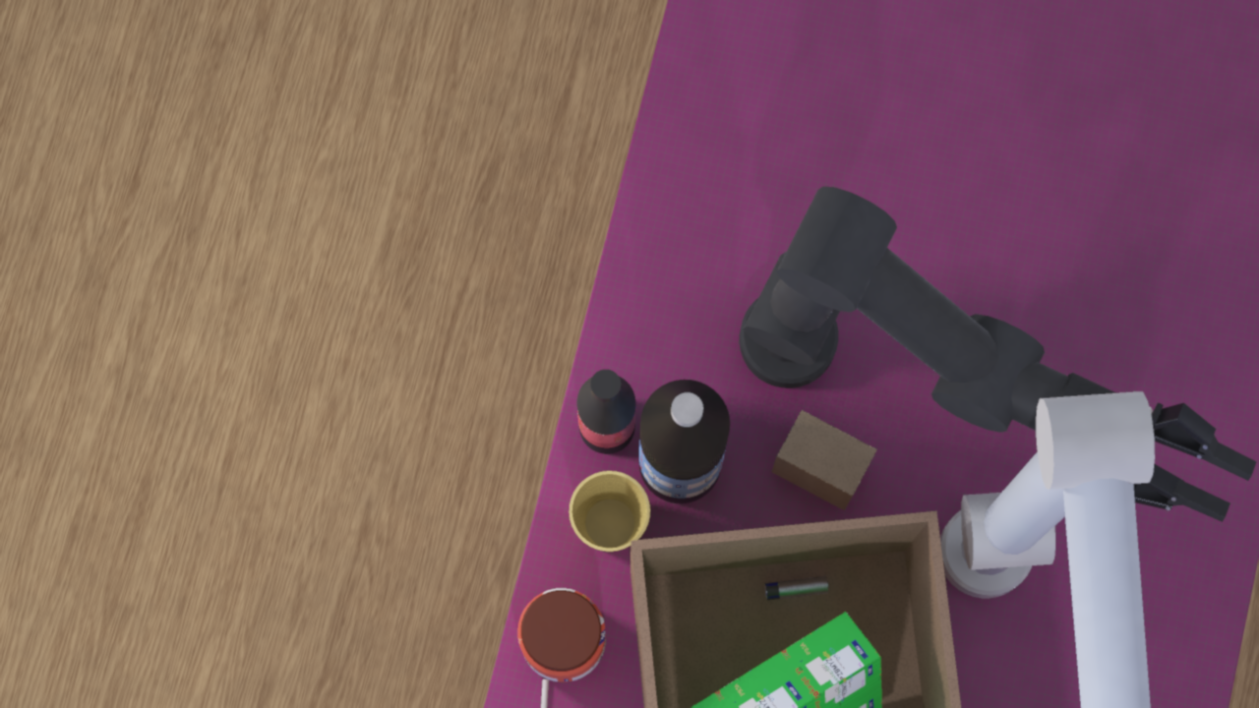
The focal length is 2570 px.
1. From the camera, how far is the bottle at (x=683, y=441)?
Along the camera's viewing axis, the bottle at (x=683, y=441) is 2.48 m out.
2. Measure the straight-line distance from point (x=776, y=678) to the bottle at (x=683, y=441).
The straight-line distance between point (x=776, y=678) and the bottle at (x=683, y=441) is 0.25 m.
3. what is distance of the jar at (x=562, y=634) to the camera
Measured from the camera, the jar at (x=562, y=634) is 2.61 m away.
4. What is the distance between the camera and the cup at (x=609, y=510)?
The depth of the cup at (x=609, y=510) is 2.73 m.
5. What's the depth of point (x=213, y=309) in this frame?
The camera sees point (x=213, y=309) at a depth of 3.57 m.
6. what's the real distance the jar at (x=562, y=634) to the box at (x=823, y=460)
Between the jar at (x=562, y=634) and the box at (x=823, y=460), the distance is 0.32 m.
